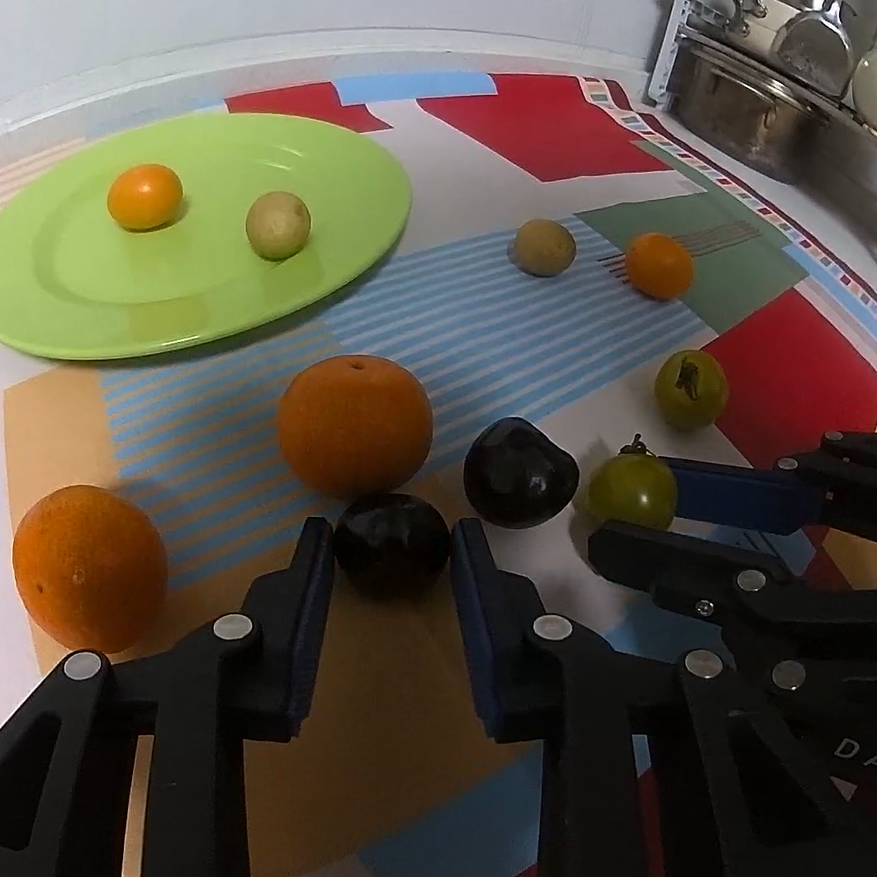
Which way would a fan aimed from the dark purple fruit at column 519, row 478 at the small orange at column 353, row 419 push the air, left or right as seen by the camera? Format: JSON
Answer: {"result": "left"}
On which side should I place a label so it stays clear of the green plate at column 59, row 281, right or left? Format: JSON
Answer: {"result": "right"}
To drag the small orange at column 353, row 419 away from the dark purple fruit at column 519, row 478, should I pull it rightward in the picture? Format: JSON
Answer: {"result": "no"}
